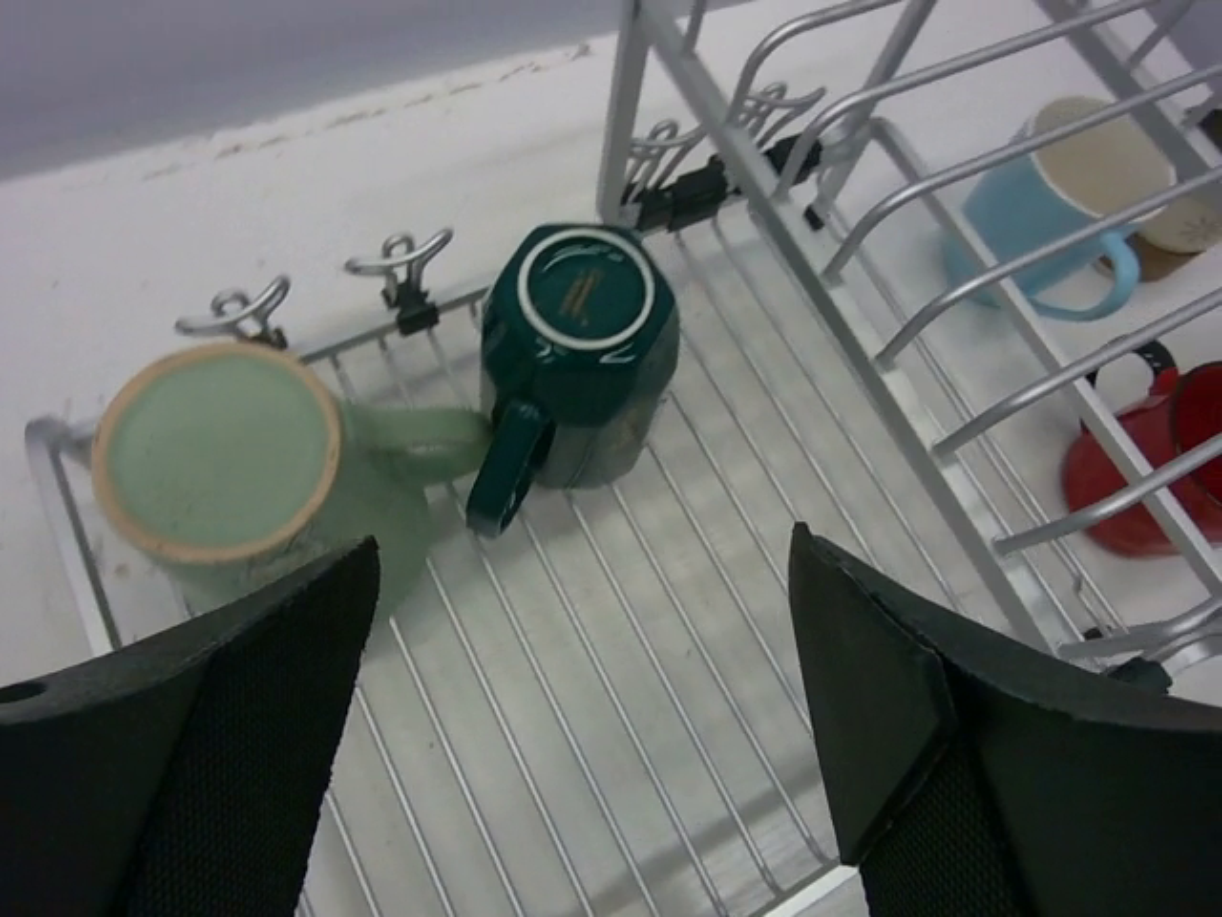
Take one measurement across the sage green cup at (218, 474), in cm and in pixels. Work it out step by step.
Physical size ~ 13.4 cm
Endpoints: (96, 436), (429, 540)
Size in the image = sqrt((429 - 96)**2 + (540 - 436)**2) = 349 px
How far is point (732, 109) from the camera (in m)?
0.223
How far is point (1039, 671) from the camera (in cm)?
8.0
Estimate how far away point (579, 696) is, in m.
0.364
